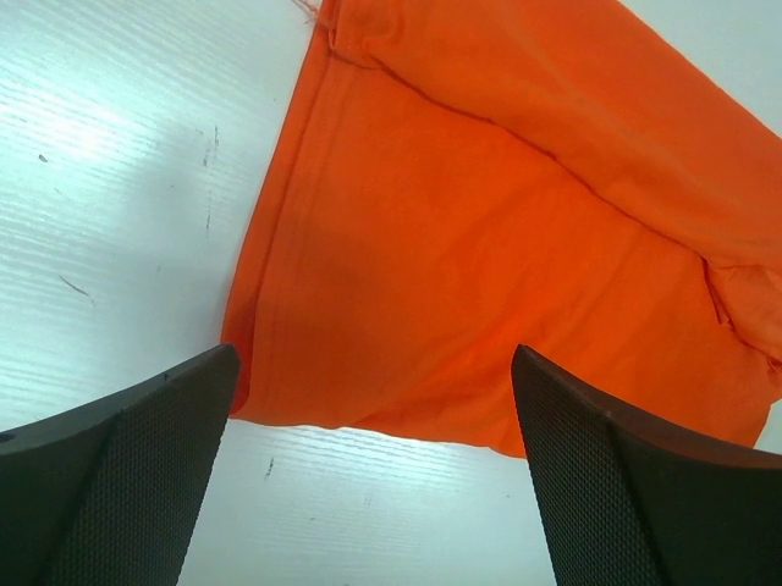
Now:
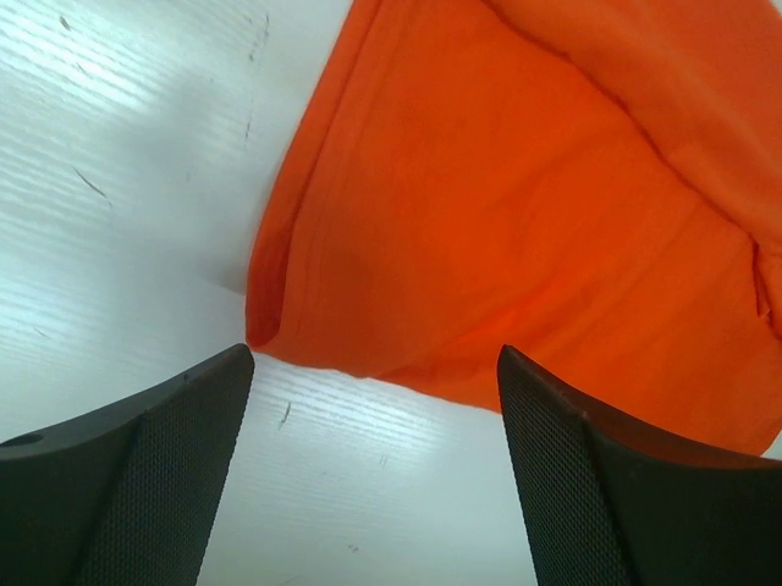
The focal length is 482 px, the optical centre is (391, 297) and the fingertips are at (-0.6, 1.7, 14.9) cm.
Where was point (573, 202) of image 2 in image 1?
[518, 243]
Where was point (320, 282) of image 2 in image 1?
[286, 346]
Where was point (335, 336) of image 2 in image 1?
[304, 394]
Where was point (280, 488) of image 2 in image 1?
[271, 537]
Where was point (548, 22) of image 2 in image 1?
[467, 96]
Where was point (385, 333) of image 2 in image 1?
[352, 385]
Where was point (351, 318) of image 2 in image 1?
[318, 375]
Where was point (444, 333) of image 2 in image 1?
[408, 379]
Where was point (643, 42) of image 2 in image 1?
[559, 101]
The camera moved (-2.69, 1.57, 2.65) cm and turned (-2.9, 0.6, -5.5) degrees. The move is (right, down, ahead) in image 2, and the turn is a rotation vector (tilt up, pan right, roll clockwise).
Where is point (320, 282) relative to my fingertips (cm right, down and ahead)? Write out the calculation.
Same point in image 1: (286, 346)
Lens distortion: small
Corrected for the turn = (286, 346) rotated by (2.9, -0.6, 5.5) degrees = (278, 311)
Shift in x = 278 - 320 = -42 px
Pixels from centre = 278 - 391 = -113 px
Depth = (focal length * move right - pixels from centre * move ahead) / shift = (482 * (-2.69) - (-113) * 2.65) / (-42) = (-1296.58 - (-299.45)) / (-42) = -997.13 / (-42) = 23.7 cm
Right of the camera = (x - centre x) * depth / focal length = (320 - 391) * 23.7 / 482 = -3.5 cm
Down from the camera = (y - centre y) * depth / focal length = (282 - 297) * 23.7 / 482 = -0.7 cm
From the fingertips = (right, down, depth) - fingertips = (-3.5, -0.7, 23.7) - (-0.6, 1.7, 14.9) = (-2.9, -2.4, 8.8) cm
If I closed now, would that point be between the fingertips? no
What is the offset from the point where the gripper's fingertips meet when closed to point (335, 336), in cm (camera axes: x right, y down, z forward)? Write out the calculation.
Same point in image 1: (304, 394)
Lens distortion: small
Corrected for the turn = (304, 394) rotated by (2.9, -0.6, 5.5) degrees = (292, 360)
Shift in x = 292 - 335 = -43 px
Pixels from centre = 292 - 391 = -99 px
Depth = (focal length * move right - pixels from centre * move ahead) / shift = (482 * (-2.69) - (-99) * 2.65) / (-43) = (-1296.58 - (-262.35)) / (-43) = -1034.23 / (-43) = 24.1 cm
Right of the camera = (x - centre x) * depth / focal length = (335 - 391) * 24.1 / 482 = -2.8 cm
Down from the camera = (y - centre y) * depth / focal length = (336 - 297) * 24.1 / 482 = 2.0 cm
From the fingertips = (right, down, depth) - fingertips = (-2.8, 2.0, 24.1) - (-0.6, 1.7, 14.9) = (-2.2, 0.3, 9.2) cm
If I closed now, would that point be between the fingertips? no
